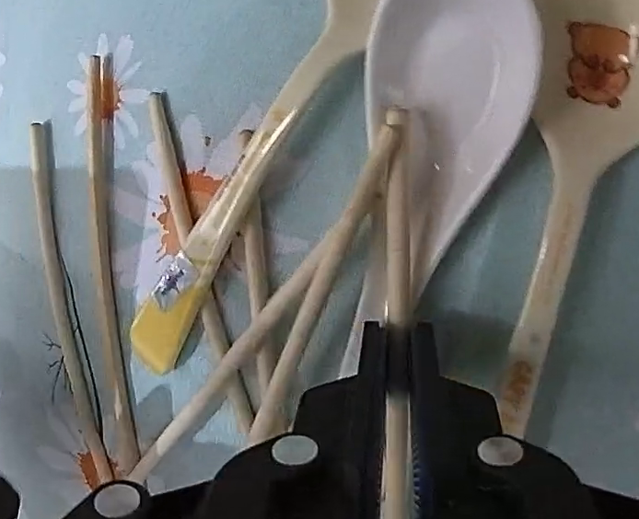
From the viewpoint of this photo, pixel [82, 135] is 17.1 centimetres away.
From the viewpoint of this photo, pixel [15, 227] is 19.0 centimetres away.
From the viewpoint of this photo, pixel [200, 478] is 16.7 centimetres away.
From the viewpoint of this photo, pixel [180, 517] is 7.7 centimetres away.
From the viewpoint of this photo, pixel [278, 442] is 8.5 centimetres away.
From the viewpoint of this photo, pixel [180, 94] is 15.4 centimetres away.
